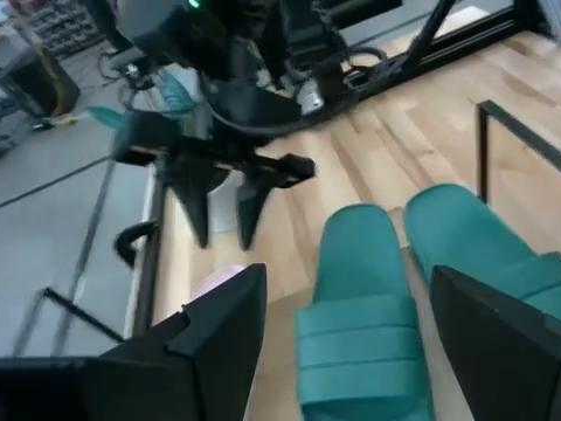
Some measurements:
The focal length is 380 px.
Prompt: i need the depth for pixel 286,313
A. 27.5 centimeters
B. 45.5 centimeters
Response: B.

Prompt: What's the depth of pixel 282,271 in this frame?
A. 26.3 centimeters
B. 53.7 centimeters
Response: B.

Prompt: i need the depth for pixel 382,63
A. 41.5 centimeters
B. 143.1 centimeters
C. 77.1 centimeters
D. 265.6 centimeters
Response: C.

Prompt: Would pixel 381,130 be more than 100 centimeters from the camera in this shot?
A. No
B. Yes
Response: A.

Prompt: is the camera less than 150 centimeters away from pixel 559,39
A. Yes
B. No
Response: A.

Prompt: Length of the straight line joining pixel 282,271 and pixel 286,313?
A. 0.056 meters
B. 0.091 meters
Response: B.

